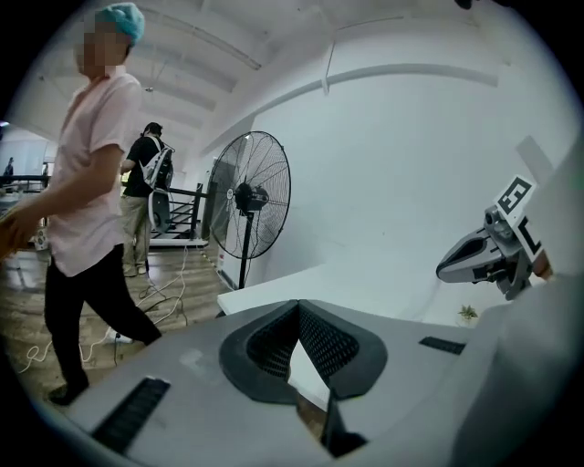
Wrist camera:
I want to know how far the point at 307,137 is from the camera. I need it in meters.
0.871

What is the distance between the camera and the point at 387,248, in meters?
0.571

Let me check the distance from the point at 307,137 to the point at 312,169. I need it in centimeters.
27.7

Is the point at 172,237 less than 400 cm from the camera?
Yes.

